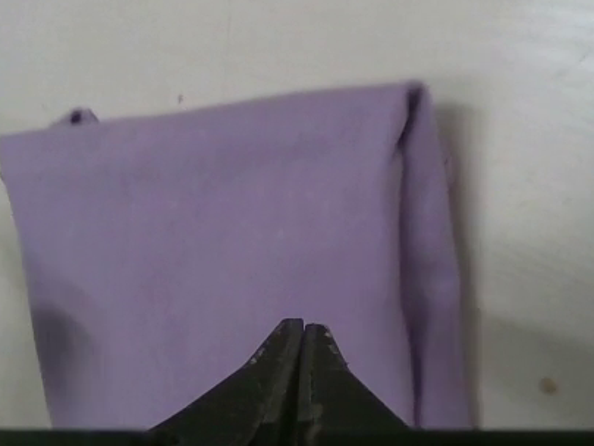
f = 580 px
Based on this photo, what's the distance between point (94, 352) and point (276, 311)? Answer in millimeters.
The distance is about 163 mm.
What depth does the camera see point (470, 25) at? Answer in millimeters.
That's 195 mm.
What's the range from the camera to point (94, 352)? Answer in millimeters.
Looks like 364 mm.
Find the distance between point (16, 231) and the camera. Answer in millimeters.
It's roughly 385 mm from the lens.
